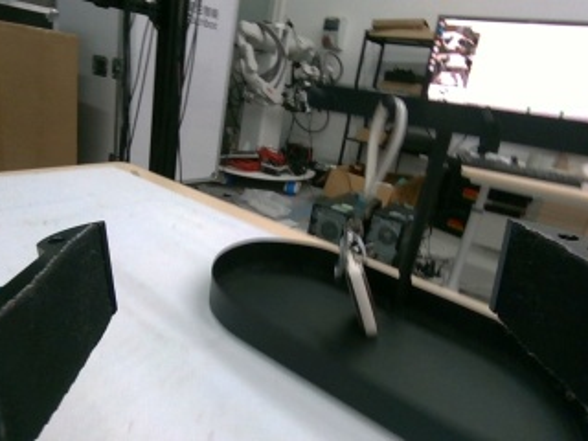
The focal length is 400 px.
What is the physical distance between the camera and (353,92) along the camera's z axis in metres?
0.340

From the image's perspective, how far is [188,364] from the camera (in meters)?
0.267

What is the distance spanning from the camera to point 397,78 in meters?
3.151

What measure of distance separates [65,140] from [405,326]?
1.946 metres

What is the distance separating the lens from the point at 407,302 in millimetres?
384

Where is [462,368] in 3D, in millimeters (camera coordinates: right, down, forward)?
(131, 116, 324)

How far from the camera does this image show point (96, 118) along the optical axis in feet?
6.616

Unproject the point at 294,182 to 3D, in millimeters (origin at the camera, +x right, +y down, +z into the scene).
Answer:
(0, -273, 2908)

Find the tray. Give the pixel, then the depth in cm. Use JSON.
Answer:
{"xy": [421, 366], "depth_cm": 31.5}

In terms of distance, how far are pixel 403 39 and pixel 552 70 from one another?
1.648 m

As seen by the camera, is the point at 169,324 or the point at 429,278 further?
the point at 429,278

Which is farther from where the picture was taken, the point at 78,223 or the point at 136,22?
the point at 136,22

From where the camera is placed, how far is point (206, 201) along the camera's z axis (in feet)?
1.981

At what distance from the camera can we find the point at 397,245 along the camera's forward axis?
5.628 feet

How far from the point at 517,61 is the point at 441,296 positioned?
60.10 inches

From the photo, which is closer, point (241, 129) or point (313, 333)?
point (313, 333)

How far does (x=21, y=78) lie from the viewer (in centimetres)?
159.3

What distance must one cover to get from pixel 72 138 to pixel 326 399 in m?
1.994
